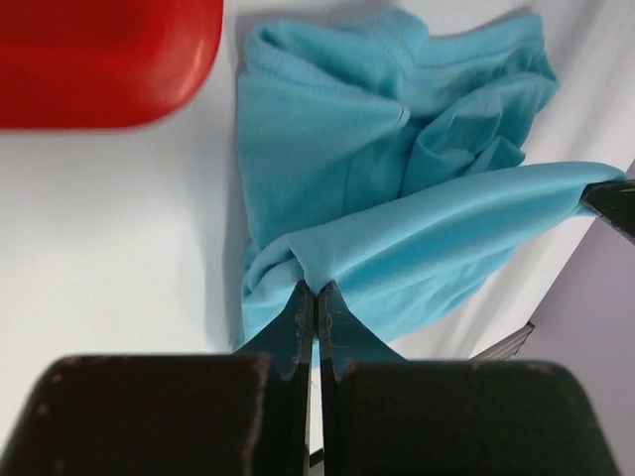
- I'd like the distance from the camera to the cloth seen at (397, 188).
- ~23.0cm.
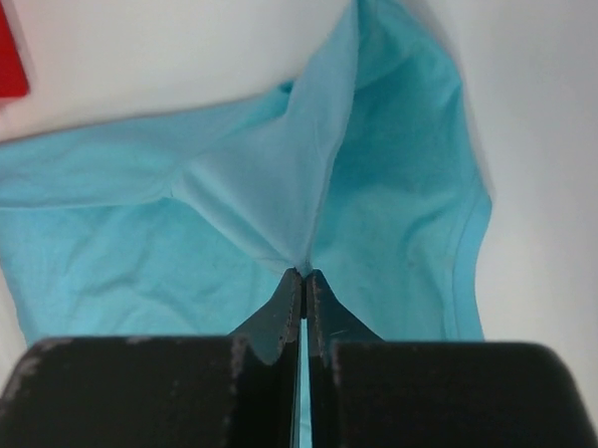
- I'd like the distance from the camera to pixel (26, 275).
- ~52.7cm.
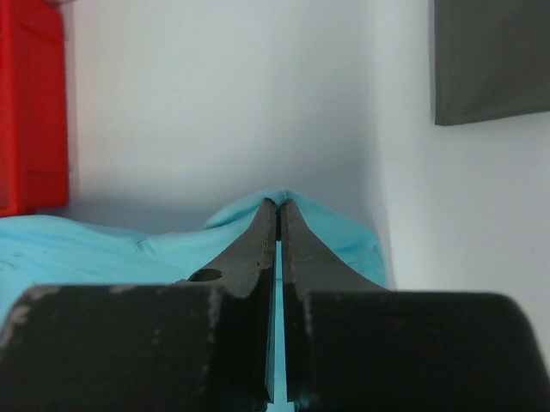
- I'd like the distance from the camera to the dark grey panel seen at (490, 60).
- ~29.2cm.
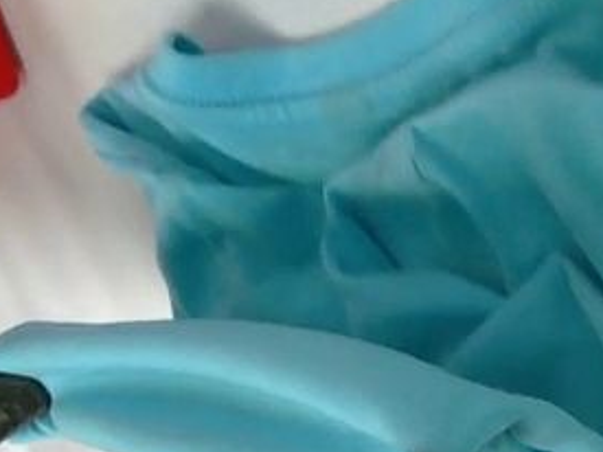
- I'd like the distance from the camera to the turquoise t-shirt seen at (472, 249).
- ~22.2cm.
